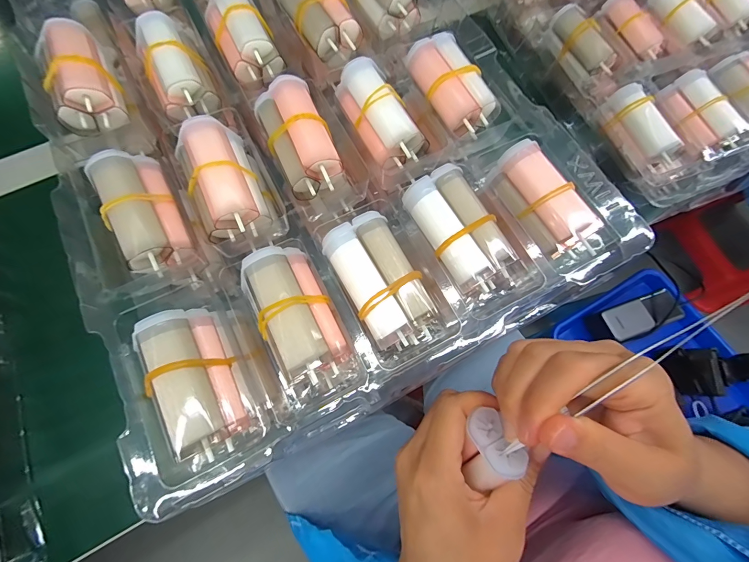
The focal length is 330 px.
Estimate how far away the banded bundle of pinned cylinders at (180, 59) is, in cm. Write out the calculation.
Opposite edges: (148, 11), (200, 114)
Physical span ≈ 7.5 cm
Span in the image = sqrt((200 - 148)^2 + (114 - 11)^2) = 115 px
Depth = focal length * physical span / span in the image = 330 * 7.5 / 115 = 21.5 cm
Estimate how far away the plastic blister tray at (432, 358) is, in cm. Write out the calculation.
Opposite edges: (151, 522), (597, 166)
Physical span ≈ 31.7 cm
Span in the image = sqrt((597 - 151)^2 + (522 - 166)^2) = 571 px
Depth = focal length * physical span / span in the image = 330 * 31.7 / 571 = 18.3 cm
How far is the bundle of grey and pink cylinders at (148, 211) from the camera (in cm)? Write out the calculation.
Opposite edges: (112, 149), (165, 270)
Physical span ≈ 7.2 cm
Span in the image = sqrt((165 - 112)^2 + (270 - 149)^2) = 132 px
Depth = focal length * physical span / span in the image = 330 * 7.2 / 132 = 18.0 cm
